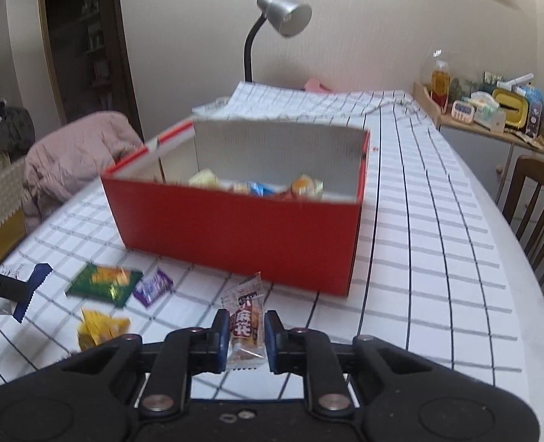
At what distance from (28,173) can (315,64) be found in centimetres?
121.9

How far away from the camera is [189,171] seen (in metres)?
0.47

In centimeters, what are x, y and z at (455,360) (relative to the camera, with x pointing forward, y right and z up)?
(20.9, 16.8, -11.9)

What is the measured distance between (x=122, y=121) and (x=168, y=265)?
107.0 cm

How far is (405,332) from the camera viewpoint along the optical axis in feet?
0.80

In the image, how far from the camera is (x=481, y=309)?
25.2cm

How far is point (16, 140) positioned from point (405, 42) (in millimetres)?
2212

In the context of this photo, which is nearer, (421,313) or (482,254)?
(421,313)

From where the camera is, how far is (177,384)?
0.195 feet

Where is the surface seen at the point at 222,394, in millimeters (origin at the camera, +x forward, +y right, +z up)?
(202, -36, -133)

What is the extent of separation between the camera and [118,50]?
2.24m

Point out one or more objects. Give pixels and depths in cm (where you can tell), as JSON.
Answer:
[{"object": "red box", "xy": [237, 230], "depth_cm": 26.9}, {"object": "cluttered side shelf", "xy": [491, 105]}, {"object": "small clear twist-snack packet", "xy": [245, 323]}, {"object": "desk lamp", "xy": [278, 21], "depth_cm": 77.1}]

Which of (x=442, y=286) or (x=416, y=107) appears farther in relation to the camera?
(x=416, y=107)

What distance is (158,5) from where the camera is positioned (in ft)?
3.31

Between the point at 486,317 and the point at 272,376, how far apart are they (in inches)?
9.11

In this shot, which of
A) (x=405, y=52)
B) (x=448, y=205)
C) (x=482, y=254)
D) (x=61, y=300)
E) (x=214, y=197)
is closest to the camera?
(x=214, y=197)

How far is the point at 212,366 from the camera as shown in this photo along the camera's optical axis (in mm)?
87

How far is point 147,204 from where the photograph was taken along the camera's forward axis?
0.950ft
